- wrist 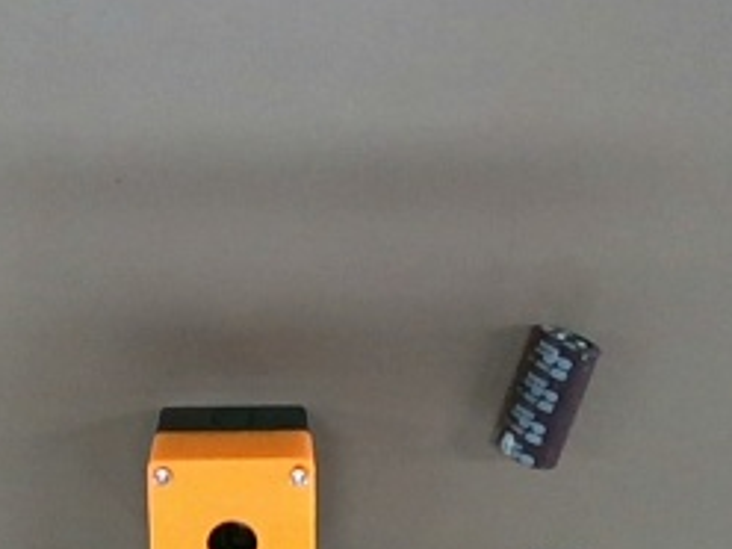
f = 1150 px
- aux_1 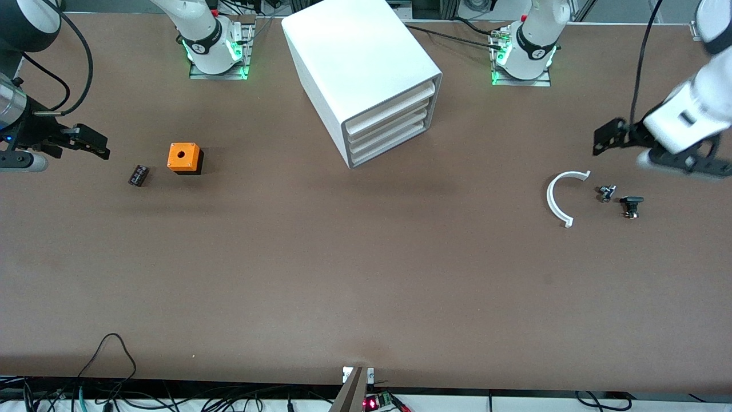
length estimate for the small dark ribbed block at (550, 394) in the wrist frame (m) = 0.064
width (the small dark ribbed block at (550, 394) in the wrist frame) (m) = 0.033
